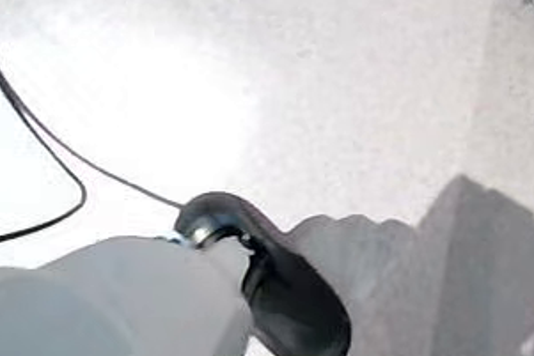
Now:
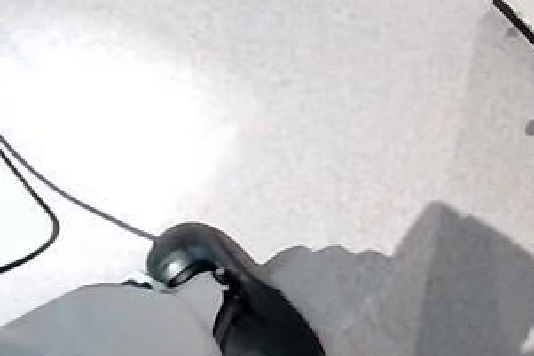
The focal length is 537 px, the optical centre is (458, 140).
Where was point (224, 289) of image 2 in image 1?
[250, 254]
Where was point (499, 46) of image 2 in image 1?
[515, 15]
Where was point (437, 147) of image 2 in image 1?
[455, 116]
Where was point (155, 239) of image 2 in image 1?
[182, 208]
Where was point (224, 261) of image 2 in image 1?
[249, 228]
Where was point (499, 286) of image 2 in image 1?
[520, 252]
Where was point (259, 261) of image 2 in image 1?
[283, 229]
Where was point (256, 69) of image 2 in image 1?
[274, 41]
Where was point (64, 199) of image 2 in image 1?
[93, 169]
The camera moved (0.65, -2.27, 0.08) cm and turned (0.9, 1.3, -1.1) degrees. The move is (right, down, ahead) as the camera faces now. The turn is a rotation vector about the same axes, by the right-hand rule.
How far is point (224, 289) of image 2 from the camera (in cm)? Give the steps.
Match in image 1: (250, 254)
Lens distortion: small
Corrected for the turn = (250, 254) rotated by (-0.9, -1.3, 1.1) degrees = (233, 260)
Parallax in y = 260 - 289 = -29 px
Pixels from centre = 260 - 140 = 120 px
Depth = (focal length * move down - pixels from centre * move ahead) / parallax = (537 * (-2.27) - 120 * 0.08) / (-29) = (-1218.99 - 9.6) / (-29) = -1228.59 / (-29) = 42.4 cm
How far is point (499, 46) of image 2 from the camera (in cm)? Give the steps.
Match in image 1: (515, 15)
Lens distortion: small
Corrected for the turn = (515, 15) rotated by (-0.9, -1.3, 1.1) degrees = (505, 25)
Parallax in y = 25 - 46 = -21 px
Pixels from centre = 25 - 140 = -115 px
Depth = (focal length * move down - pixels from centre * move ahead) / parallax = (537 * (-2.27) - (-115) * 0.08) / (-21) = (-1218.99 - (-9.2)) / (-21) = -1209.79 / (-21) = 57.6 cm
